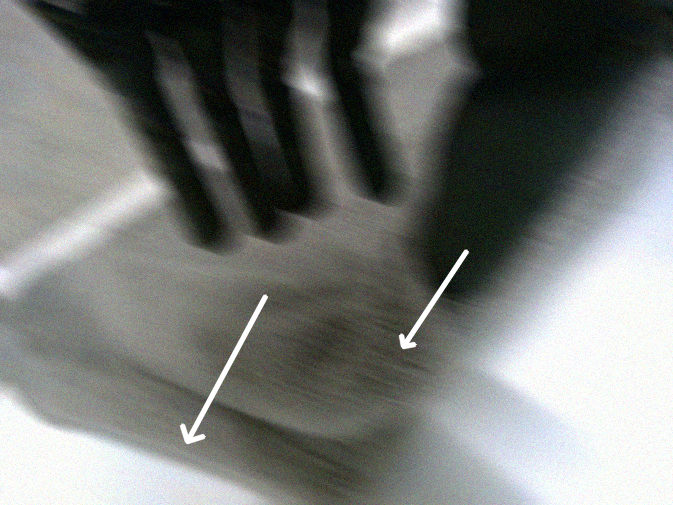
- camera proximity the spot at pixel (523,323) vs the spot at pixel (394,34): spot at pixel (523,323)
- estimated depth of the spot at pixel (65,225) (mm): 558
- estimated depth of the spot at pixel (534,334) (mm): 175
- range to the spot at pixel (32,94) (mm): 500
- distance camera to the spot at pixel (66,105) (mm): 522
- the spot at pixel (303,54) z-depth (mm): 678
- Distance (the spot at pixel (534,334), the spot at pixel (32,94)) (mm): 606
